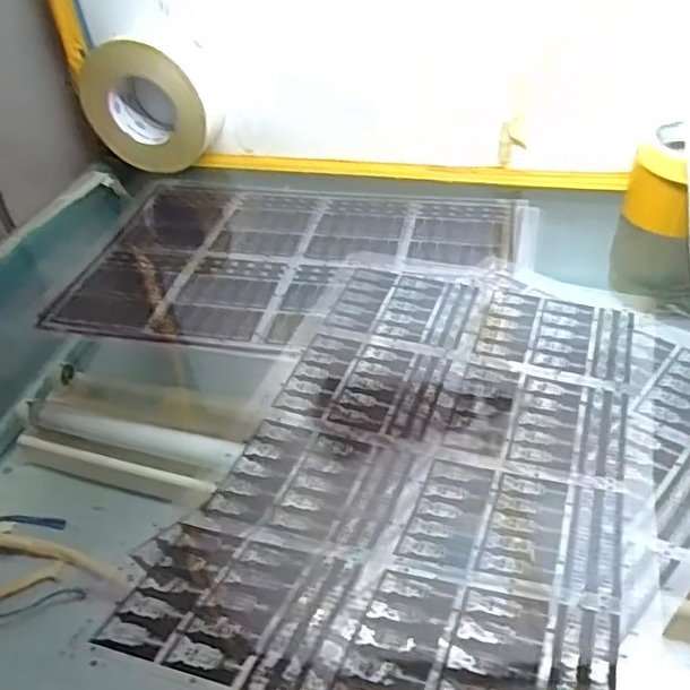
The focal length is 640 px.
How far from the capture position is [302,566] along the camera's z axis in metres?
0.327

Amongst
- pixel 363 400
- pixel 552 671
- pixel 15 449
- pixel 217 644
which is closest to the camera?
pixel 552 671

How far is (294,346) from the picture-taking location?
0.487 m

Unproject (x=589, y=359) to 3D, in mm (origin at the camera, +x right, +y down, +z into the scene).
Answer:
(176, 10, 457)

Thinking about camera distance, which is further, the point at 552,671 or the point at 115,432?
the point at 115,432

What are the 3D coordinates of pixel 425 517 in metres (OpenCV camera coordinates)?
(0.045, 0.095, 0.352)

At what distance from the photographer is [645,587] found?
0.965 ft

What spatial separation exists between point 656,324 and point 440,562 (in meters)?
0.279

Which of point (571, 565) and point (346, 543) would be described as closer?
point (571, 565)

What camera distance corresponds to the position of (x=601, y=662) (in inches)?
10.06

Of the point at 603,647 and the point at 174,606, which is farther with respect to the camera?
the point at 174,606

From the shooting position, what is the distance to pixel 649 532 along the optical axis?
1.084ft

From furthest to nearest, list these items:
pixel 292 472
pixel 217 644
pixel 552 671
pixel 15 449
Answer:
pixel 15 449, pixel 292 472, pixel 217 644, pixel 552 671

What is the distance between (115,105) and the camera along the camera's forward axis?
27.62 inches

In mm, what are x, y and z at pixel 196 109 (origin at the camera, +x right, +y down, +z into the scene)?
(-160, -254, 687)

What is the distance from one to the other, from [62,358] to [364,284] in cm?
40.5

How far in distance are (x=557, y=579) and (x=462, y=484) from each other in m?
0.085

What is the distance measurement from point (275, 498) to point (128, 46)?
53.2cm

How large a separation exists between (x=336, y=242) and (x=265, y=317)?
123 millimetres

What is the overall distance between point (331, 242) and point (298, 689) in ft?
1.358

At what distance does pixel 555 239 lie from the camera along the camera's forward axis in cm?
82.3

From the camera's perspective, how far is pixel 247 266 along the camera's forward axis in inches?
22.66

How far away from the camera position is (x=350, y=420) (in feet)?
1.407
